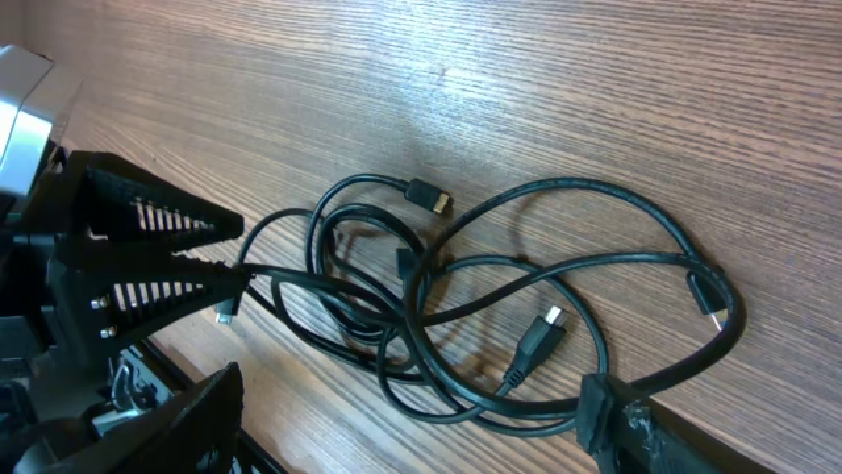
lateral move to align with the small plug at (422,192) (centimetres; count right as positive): 0.3
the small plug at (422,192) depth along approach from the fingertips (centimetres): 18.1
